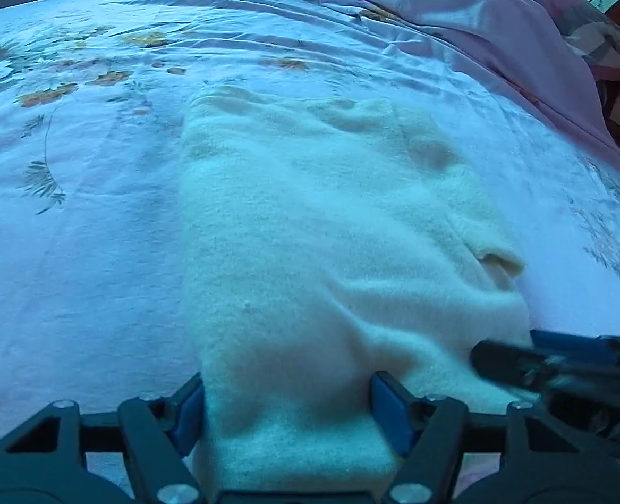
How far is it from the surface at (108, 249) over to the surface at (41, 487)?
15.4 cm.

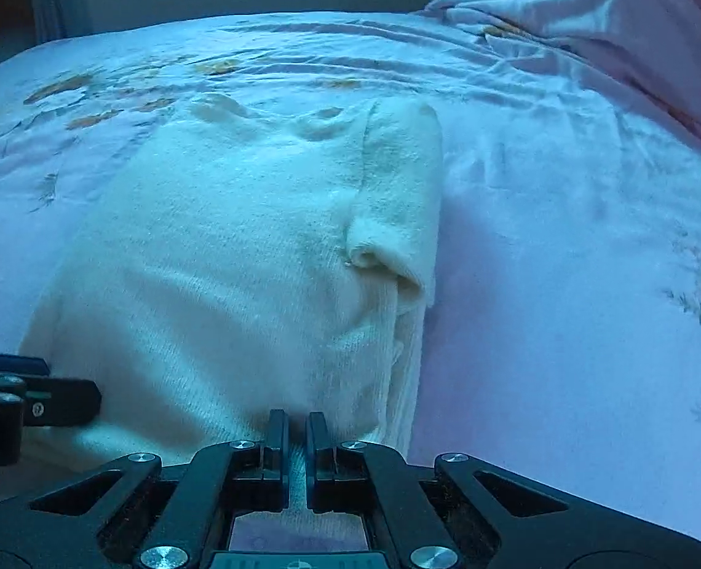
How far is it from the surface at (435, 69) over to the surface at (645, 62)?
32.3 cm.

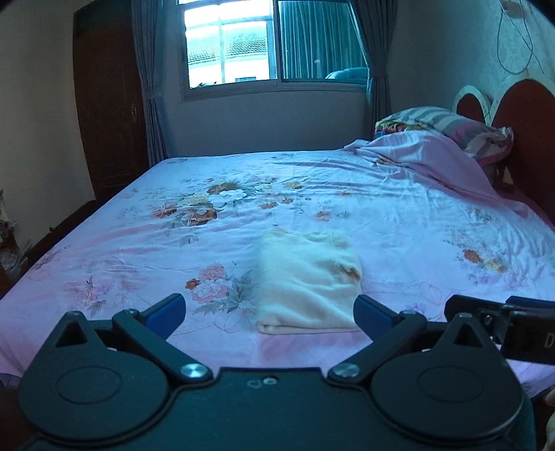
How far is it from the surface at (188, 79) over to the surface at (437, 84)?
209.2 cm.

